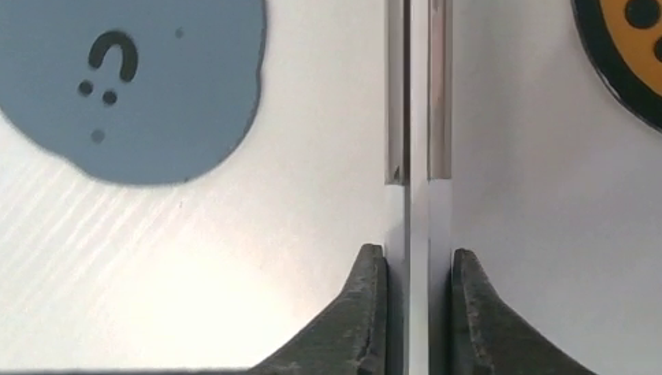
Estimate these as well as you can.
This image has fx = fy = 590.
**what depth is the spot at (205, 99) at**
17.3 centimeters

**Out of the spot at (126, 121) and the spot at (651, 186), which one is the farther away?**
the spot at (126, 121)

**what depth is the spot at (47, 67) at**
18.3 centimeters

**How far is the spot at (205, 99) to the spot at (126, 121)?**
2.4 centimeters

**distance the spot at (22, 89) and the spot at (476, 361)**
15.9 centimeters

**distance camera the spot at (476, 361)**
7.8 centimeters

